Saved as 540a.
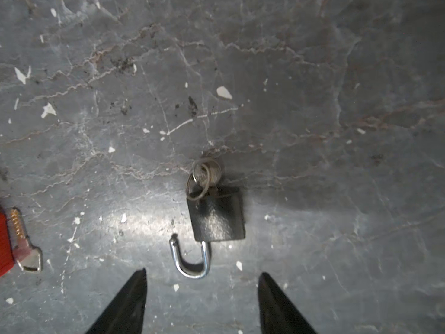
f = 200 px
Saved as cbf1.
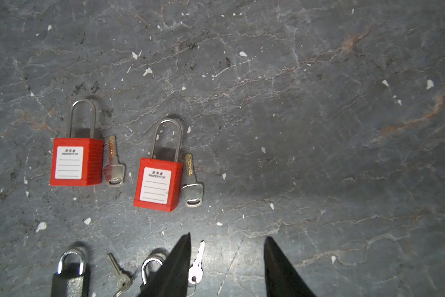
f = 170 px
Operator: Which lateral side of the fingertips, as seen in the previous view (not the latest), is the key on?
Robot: Left.
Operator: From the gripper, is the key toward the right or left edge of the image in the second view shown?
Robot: Left.
